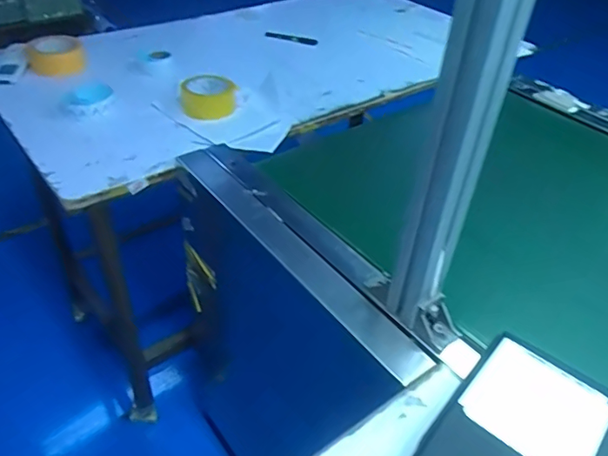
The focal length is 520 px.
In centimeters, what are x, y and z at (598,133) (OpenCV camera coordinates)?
(53.3, -17.1, 94.9)

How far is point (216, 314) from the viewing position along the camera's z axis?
4.136 feet

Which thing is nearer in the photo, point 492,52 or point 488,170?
point 492,52

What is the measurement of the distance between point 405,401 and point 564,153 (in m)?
0.661

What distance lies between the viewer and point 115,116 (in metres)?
0.998

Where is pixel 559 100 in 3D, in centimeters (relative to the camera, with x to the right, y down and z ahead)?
(52.5, -26.2, 107.5)

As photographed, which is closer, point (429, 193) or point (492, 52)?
point (492, 52)

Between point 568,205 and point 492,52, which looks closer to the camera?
point 492,52

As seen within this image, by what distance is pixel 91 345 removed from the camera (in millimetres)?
1581

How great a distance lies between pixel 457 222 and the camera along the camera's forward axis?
19.72 inches

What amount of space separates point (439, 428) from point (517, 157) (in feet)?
2.156

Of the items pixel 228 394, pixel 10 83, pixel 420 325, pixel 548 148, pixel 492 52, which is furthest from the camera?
pixel 228 394

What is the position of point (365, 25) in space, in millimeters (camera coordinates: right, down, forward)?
(174, -572, 1474)

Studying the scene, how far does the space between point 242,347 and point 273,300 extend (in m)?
0.165

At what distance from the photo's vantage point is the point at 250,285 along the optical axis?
51.37 inches

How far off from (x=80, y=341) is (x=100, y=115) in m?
0.886

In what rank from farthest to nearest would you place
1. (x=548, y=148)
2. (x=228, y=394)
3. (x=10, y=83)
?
(x=228, y=394)
(x=10, y=83)
(x=548, y=148)

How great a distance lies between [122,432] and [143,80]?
1.046 metres

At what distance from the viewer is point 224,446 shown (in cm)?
145.0

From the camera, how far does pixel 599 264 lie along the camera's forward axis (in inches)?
38.27

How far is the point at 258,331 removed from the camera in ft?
4.532

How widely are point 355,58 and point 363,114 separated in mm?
423

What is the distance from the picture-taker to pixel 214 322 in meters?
1.281
